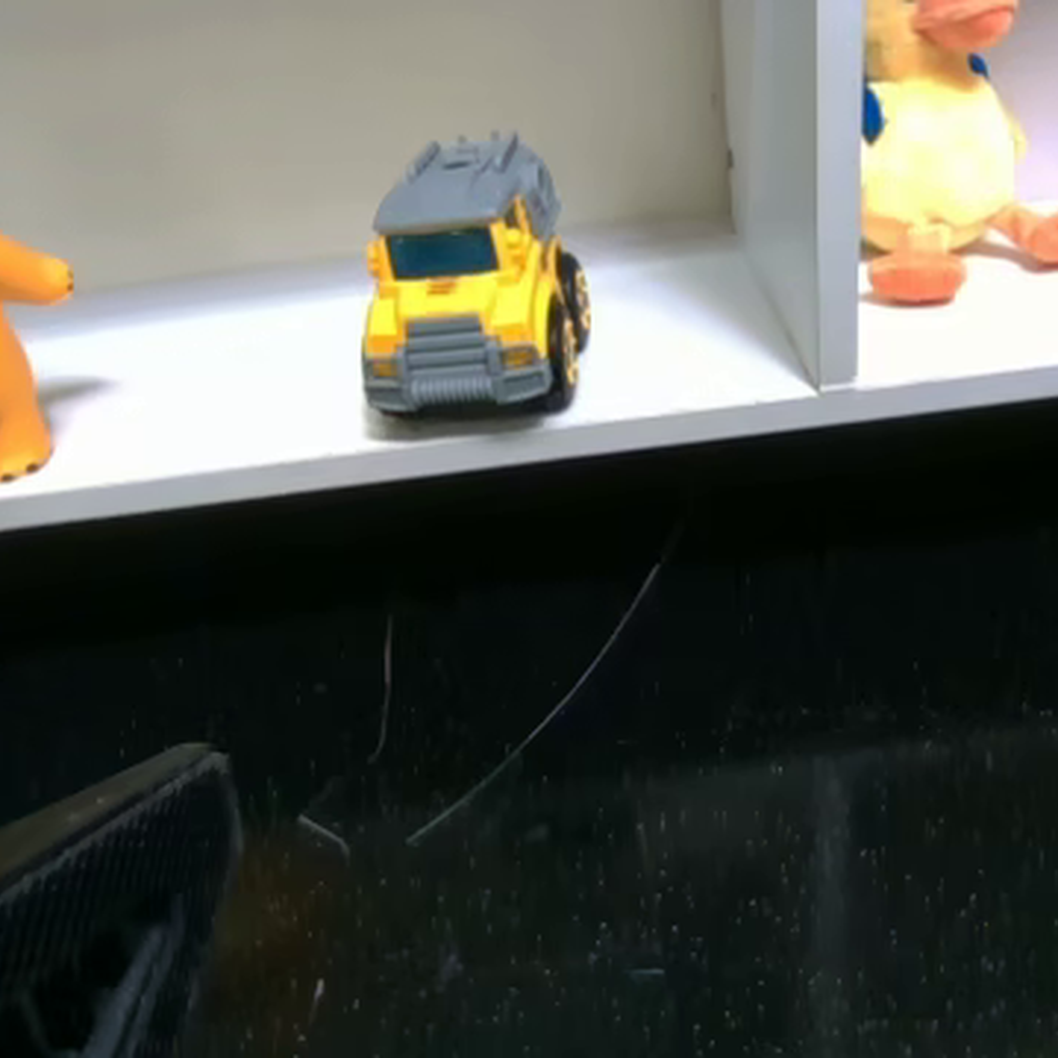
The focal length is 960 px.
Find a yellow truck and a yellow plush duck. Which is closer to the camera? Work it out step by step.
Yellow truck: pixel (474, 339), depth ≈ 27.7 cm
Yellow plush duck: pixel (944, 142), depth ≈ 34.0 cm
Compare the depths: 27.7 < 34.0
Answer: yellow truck
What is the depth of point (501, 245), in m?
0.294
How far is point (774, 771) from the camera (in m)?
0.290
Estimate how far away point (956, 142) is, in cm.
34.0
